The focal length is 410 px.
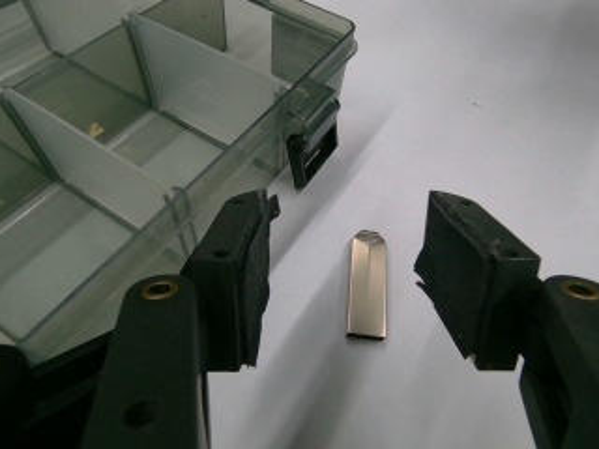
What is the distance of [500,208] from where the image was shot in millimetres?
160

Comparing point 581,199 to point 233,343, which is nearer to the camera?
point 233,343

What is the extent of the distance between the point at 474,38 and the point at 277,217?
0.551 ft

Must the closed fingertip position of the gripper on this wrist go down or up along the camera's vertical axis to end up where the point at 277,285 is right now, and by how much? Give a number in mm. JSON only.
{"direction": "down", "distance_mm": 18}

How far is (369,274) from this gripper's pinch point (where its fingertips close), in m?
0.030

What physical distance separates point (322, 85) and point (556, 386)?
11.3 cm

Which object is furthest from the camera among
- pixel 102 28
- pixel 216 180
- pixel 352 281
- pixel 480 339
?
pixel 102 28

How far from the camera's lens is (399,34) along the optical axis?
222mm

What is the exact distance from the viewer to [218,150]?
166 mm

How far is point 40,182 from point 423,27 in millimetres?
206

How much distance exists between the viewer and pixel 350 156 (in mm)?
170

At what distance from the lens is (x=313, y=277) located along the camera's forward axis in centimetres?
13.8

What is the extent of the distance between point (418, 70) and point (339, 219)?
10.6 centimetres

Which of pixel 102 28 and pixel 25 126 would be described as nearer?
pixel 25 126

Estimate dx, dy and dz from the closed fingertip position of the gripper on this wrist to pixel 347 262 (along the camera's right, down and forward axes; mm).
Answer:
(1, 11, 31)

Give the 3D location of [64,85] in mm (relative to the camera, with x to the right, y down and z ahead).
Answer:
(-76, -45, 135)

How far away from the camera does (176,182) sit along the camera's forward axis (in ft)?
0.514

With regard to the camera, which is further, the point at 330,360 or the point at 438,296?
the point at 330,360

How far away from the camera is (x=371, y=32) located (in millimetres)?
221

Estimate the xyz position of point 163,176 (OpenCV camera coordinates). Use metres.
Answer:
(-0.052, -0.018, 0.158)

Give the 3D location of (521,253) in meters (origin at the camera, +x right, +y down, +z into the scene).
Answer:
(0.039, 0.005, 0.069)

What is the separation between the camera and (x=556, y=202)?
16.4 cm

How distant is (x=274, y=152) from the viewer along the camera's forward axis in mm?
140

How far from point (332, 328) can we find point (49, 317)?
0.077 metres

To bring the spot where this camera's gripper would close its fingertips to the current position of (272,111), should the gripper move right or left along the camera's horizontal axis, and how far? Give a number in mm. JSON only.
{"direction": "left", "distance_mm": 24}

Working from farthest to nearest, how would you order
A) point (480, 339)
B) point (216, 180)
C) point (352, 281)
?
point (352, 281), point (216, 180), point (480, 339)

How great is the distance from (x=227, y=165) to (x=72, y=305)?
0.170 feet
